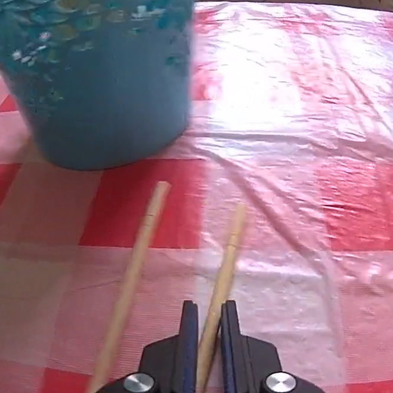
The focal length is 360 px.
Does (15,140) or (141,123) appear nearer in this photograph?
(141,123)

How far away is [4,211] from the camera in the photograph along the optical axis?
0.175 metres

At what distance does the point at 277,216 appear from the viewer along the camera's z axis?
0.526 feet

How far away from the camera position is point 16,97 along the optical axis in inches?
6.53

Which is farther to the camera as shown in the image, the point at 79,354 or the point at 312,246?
the point at 312,246

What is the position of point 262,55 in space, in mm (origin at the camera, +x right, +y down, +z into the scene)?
(50, -111, 266)

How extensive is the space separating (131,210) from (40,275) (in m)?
0.053

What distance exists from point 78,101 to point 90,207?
5.2 centimetres

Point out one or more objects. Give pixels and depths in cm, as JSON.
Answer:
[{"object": "teal basket", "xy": [85, 8], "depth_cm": 12.0}]

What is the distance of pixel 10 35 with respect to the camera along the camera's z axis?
0.417 feet

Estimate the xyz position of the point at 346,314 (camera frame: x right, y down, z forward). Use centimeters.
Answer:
(5.7, 4.4, 12.4)

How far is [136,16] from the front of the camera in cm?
13.4

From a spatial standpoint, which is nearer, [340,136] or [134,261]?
[134,261]

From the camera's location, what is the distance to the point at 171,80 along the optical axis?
173mm

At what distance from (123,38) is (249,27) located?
8.10 inches

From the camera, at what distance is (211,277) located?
14.2 cm

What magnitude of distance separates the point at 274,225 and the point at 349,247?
3.5cm

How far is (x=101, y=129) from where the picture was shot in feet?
0.555
